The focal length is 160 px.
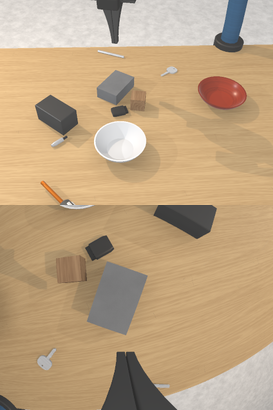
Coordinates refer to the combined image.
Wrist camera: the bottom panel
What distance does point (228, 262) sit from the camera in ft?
0.807

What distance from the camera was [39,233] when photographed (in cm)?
20.6

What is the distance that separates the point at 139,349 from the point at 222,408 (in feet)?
5.384

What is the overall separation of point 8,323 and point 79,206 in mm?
247

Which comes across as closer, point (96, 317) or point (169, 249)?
point (96, 317)

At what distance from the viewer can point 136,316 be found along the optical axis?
24.4cm

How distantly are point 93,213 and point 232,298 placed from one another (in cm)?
28.2

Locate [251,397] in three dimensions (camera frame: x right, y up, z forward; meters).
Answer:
(1.327, -1.045, 1.277)

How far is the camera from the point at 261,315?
0.273 m

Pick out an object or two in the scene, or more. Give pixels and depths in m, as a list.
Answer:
- key (45, 360): 0.239 m
- plug (99, 248): 0.210 m
- block (116, 298): 0.205 m

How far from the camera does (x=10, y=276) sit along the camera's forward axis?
0.212m

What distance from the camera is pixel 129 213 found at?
0.710 ft

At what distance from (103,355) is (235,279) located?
0.269 m

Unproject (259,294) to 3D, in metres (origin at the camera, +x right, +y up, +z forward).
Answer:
(0.263, 0.017, 0.265)

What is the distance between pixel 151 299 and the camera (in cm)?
24.2

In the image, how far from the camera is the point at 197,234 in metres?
0.216
